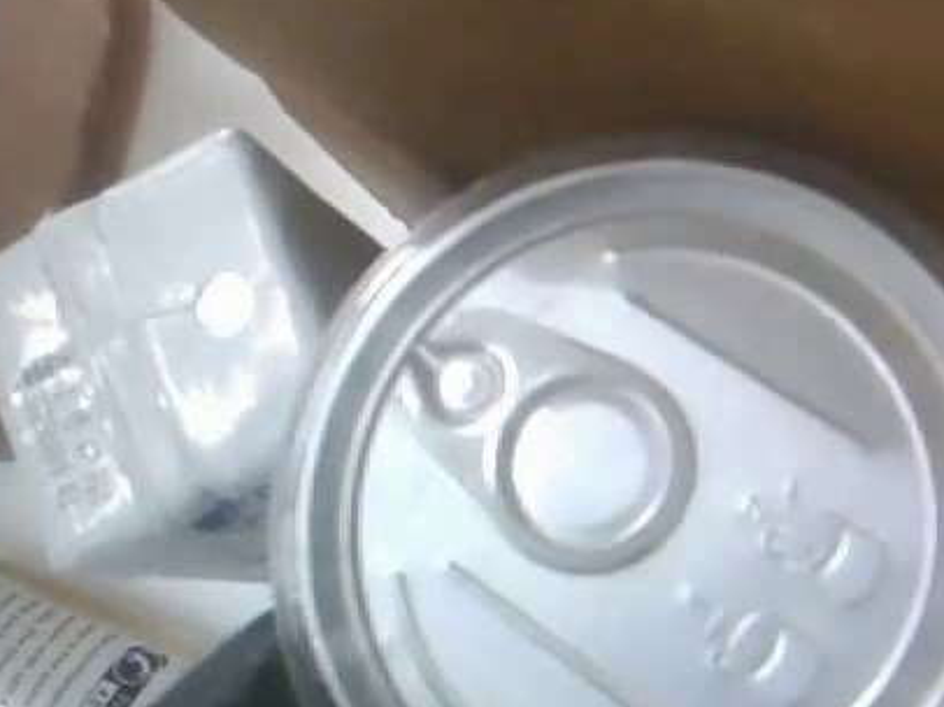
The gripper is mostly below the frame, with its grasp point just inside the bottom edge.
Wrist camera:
Along its own axes, the gripper should go toward the silver lid at [666, 529] by 0 centimetres to the right and 3 centimetres up.
The silver lid at [666, 529] appears at a camera distance of 10 centimetres.
